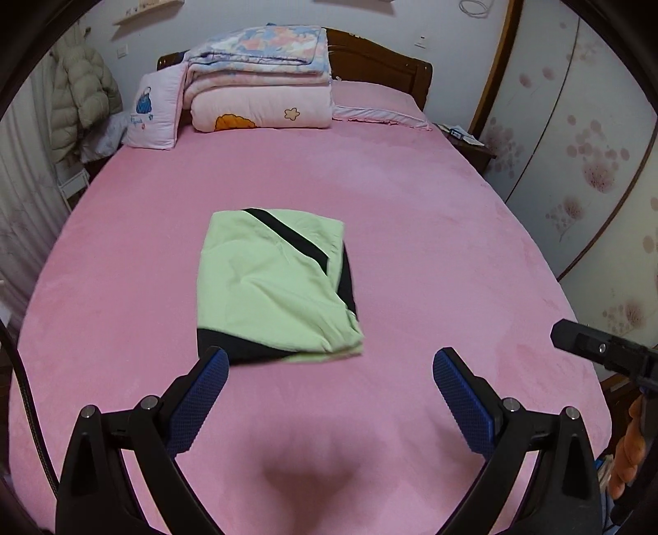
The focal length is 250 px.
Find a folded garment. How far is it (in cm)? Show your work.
Location: (272, 284)
Edges: (196, 288), (352, 281)
Size in pixels = sqrt((352 - 196)^2 + (288 - 281)^2) = 156 px
Actual size: about 25.7 cm
Distance from the camera = focal length * actual size / size in pixels = 250 * 25.7 / 156 = 41.2 cm
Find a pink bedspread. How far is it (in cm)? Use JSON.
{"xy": [432, 231], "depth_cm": 63.3}
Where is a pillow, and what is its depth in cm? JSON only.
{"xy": [154, 113], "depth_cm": 65.7}
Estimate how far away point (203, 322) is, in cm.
33.0
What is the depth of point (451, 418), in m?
0.340
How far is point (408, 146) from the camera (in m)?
0.988
